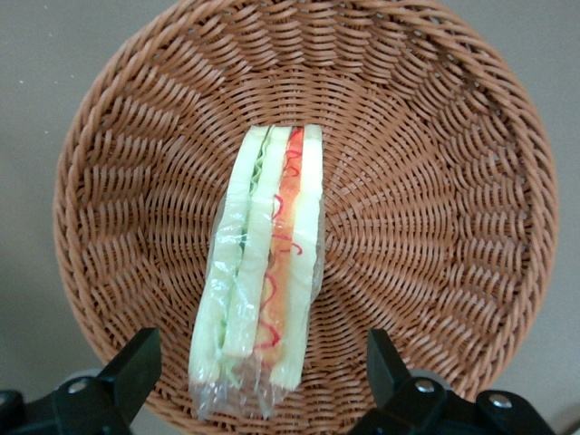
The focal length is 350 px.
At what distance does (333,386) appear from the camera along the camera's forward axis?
254 millimetres

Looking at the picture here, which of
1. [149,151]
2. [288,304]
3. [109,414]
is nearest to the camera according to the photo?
[109,414]

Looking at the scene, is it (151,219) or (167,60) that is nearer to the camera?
(167,60)

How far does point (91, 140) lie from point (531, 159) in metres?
0.244

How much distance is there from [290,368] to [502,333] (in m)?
0.144

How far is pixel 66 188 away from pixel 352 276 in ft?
0.615

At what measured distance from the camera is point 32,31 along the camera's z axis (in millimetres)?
239

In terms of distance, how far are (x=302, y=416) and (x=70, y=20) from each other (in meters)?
0.314

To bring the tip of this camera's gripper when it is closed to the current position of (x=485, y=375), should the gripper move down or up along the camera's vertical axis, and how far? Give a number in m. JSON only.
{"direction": "down", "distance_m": 0.042}

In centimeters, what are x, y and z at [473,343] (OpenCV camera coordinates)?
(11.6, 7.7, 22.3)

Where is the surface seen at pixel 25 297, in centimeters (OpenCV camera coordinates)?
(-20.5, 5.8, 26.9)

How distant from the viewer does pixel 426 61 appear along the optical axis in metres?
0.202

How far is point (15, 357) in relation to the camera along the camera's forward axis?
0.907ft

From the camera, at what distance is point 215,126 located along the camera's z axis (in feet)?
0.768

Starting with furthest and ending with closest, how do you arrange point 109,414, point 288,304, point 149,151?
point 149,151 > point 288,304 > point 109,414

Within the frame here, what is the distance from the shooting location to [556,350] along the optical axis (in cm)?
27.1

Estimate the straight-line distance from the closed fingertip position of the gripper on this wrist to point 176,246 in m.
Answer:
0.114

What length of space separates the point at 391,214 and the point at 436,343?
9.4 centimetres

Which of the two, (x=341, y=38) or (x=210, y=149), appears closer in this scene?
(x=341, y=38)

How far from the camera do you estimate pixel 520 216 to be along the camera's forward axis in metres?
0.207

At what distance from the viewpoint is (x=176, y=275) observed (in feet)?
0.823

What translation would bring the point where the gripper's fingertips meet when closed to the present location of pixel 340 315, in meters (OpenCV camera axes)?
(0.047, 0.015, 0.090)

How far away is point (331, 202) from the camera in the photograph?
0.240 m

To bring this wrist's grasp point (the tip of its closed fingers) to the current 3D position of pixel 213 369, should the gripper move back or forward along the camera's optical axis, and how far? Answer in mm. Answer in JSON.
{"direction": "back", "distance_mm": 26}

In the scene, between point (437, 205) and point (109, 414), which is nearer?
point (109, 414)

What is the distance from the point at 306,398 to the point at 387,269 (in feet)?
0.358

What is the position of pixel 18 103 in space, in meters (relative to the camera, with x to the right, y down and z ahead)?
(-0.193, -0.083, 0.246)
